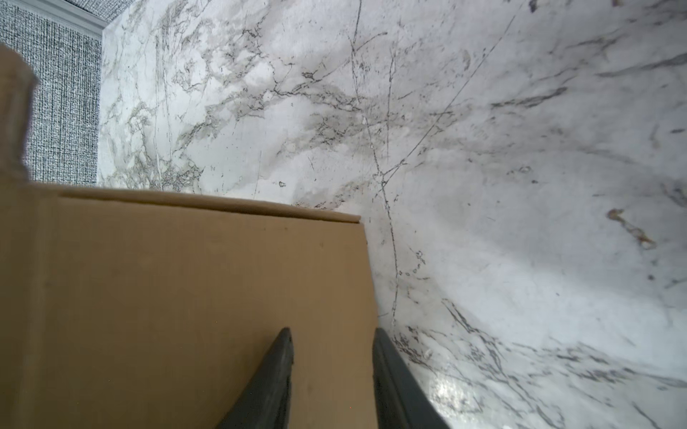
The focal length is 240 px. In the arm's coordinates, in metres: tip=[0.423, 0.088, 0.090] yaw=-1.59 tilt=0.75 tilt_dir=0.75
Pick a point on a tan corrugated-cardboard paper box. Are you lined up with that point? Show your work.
Tan corrugated-cardboard paper box: at (154, 288)
Where the gripper would land, going straight down: (401, 295)
Gap right in the image ≈ -0.029 m
Gap up in the image ≈ 0.027 m
Image right, in the arm's axes = (cos(yaw), sin(yaw)) = (cos(-1.59), sin(-1.59)) = (-0.019, -1.000)
Image up, in the arm's axes = (-sin(yaw), cos(yaw)) = (1.000, -0.019)
Move = gap right * image right + gap up * image up = -0.029 * (-0.019, -1.000) + 0.027 * (1.000, -0.019) = (0.028, 0.028) m
New position = tip + move = (0.423, 0.088) + (0.028, 0.028) = (0.451, 0.116) m
Distance to move = sqrt(0.028^2 + 0.028^2) = 0.040 m
Lined up (within 0.02 m)? 0.040 >= 0.02, so no
